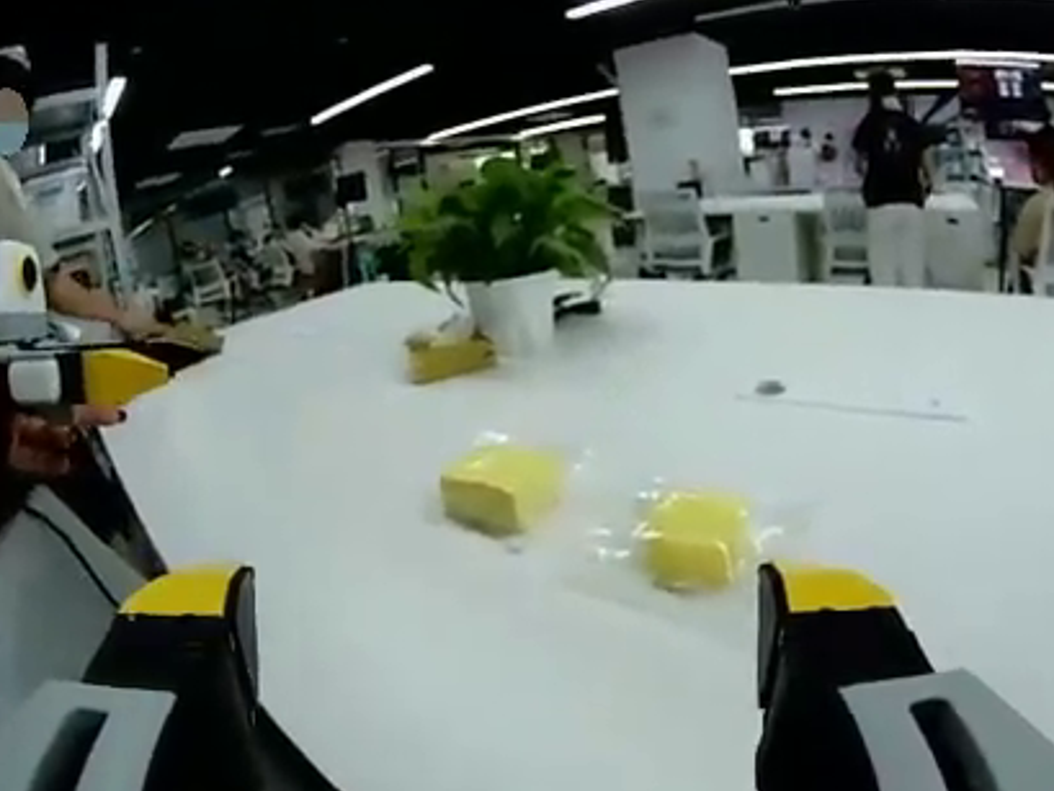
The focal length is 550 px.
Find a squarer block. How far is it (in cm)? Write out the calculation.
Pixel: (503, 485)
Edge pixels: (441, 489), (563, 489)
Size in the image = 563 - 441 = 122 px
True size ~ 10.4 cm
Depth = focal length * true size / size in the image = 550 * 10.4 / 122 = 46.9 cm
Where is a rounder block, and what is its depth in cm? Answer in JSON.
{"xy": [699, 539], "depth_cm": 32.7}
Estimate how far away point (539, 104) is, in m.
5.551
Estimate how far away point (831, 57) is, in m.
4.659
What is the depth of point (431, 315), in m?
1.318
